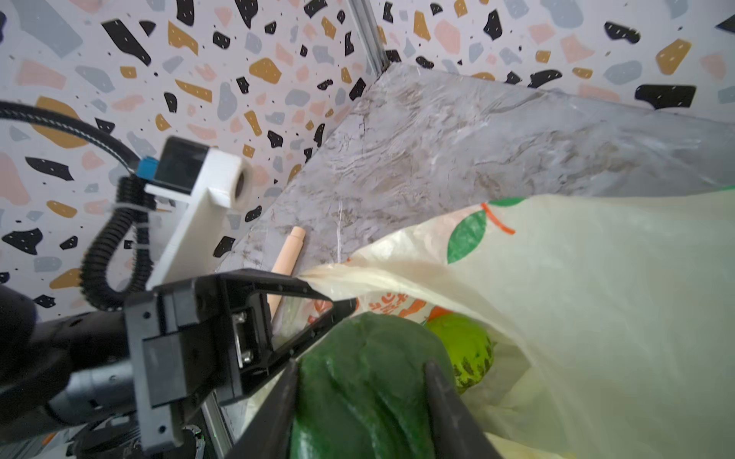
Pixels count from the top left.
Q1. Could you estimate how far the dark green fruit at (366, 381) is from the camera?
(a) 2.4 cm
(b) 8.0 cm
(c) 5.4 cm
(d) 3.6 cm
A1. b

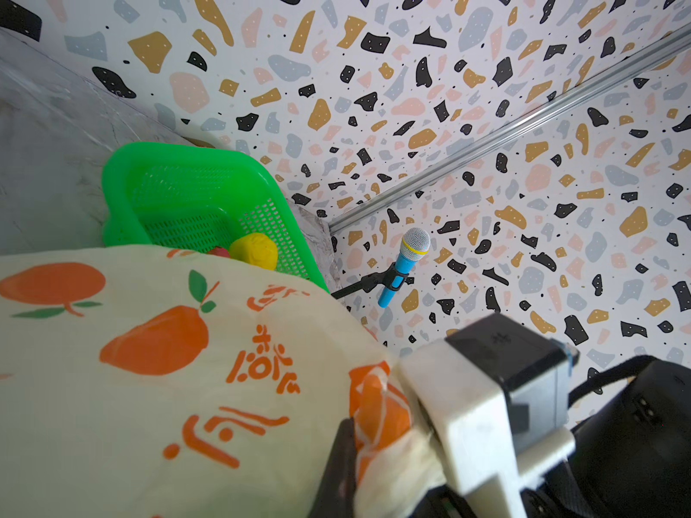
Q2. Could you estimate how far the spot at pixel (186, 114) is from the camera?
(a) 49.1 cm
(b) 11.0 cm
(c) 23.2 cm
A2. a

